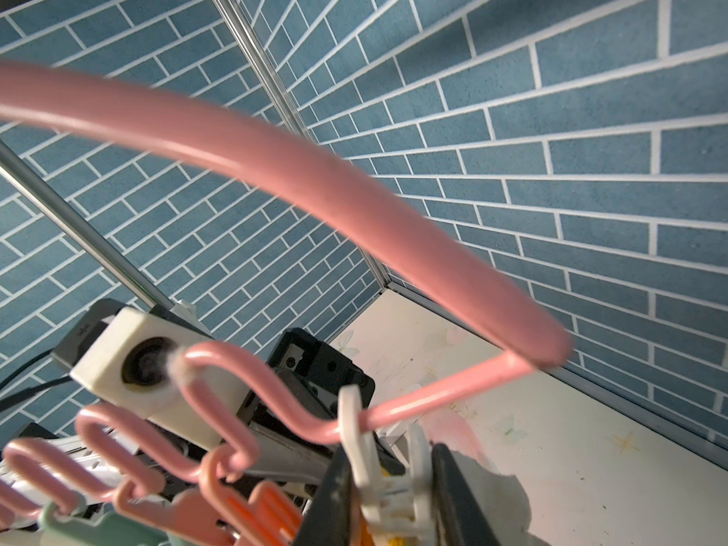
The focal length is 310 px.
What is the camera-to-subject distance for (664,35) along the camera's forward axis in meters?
0.192

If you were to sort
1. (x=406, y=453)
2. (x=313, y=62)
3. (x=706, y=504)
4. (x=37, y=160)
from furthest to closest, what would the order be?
(x=37, y=160)
(x=313, y=62)
(x=706, y=504)
(x=406, y=453)

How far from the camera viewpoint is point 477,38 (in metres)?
0.292

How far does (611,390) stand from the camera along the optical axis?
0.448m

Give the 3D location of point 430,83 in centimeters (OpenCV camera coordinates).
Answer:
(8.2, -21.3, 37.2)

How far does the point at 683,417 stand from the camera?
0.366m

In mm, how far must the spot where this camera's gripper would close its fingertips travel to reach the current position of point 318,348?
94

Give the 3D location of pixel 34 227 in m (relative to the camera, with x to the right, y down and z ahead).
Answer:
(-0.605, -0.078, 0.611)

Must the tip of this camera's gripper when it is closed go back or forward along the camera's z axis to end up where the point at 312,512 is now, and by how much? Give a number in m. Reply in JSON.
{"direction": "back", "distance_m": 0.029}

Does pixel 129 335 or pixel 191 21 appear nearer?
pixel 129 335

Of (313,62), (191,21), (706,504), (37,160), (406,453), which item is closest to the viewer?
(406,453)

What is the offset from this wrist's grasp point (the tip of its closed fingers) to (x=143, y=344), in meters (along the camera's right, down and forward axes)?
(-0.089, -0.029, 0.026)

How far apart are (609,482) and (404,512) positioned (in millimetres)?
468

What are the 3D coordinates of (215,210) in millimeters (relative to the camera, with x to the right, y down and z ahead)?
(-340, -133, 740)

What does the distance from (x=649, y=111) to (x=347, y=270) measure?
0.770m

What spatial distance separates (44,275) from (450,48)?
0.800 m

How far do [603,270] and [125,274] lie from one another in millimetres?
516

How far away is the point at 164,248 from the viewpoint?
0.710 m

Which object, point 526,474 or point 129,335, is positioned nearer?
point 129,335

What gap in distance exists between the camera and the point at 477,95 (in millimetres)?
328

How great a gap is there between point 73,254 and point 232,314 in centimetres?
31.6

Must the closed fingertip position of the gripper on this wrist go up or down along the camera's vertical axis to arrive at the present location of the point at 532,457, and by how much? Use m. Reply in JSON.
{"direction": "down", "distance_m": 0.200}

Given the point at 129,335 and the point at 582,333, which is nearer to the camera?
the point at 129,335

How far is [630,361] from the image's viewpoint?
0.382m

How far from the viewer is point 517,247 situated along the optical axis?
422 millimetres

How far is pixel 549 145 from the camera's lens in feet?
0.972

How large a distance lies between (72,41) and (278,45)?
0.346 m
